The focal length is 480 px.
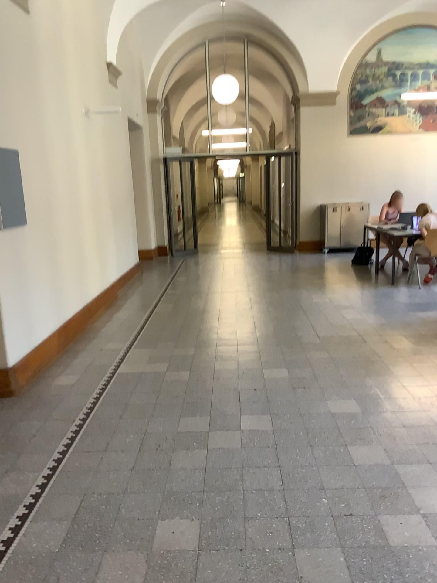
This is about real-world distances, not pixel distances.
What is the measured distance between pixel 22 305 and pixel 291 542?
9.17 ft

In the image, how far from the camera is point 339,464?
2619 mm

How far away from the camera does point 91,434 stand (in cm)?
305

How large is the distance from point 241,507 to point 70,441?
1.22 meters

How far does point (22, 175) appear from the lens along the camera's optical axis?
3.89 m

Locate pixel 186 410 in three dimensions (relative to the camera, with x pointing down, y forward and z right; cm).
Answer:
(86, 335, -21)

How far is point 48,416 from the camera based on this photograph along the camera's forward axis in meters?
3.32

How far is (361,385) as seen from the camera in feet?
11.9

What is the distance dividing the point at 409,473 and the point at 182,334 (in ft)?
9.33

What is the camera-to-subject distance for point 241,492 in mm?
2414

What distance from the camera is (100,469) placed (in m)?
2.68

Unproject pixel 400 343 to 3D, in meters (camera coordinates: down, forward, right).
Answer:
(0.54, 4.42, 1.67)

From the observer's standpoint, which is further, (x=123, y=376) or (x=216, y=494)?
(x=123, y=376)

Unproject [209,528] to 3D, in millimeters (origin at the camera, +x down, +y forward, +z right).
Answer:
(1093, 2176, -37)

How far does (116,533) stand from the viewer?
2.18 m

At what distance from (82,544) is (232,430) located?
118cm

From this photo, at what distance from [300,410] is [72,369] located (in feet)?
6.69

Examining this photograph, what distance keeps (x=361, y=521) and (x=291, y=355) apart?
218 cm

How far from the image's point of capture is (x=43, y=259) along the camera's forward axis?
4.32 m
